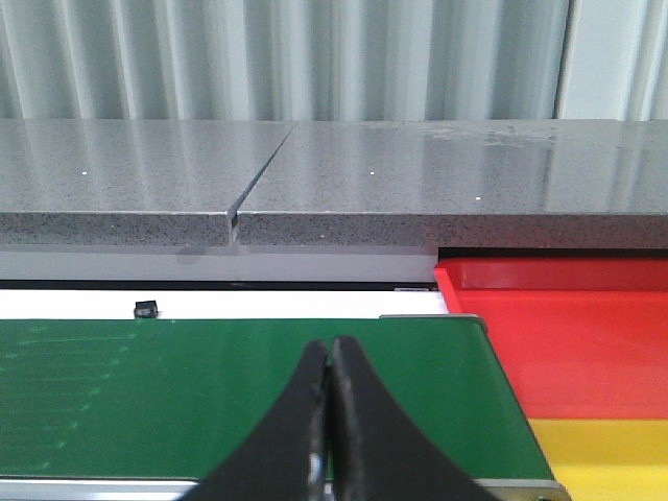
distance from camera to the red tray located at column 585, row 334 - 19.0 inches
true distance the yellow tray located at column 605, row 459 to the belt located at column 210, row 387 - 10.2 inches
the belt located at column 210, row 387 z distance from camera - 12.3 inches
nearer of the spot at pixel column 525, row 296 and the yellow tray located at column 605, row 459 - the yellow tray located at column 605, row 459
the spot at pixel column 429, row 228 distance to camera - 21.0 inches
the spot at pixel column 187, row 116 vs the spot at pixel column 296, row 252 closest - the spot at pixel column 296, row 252
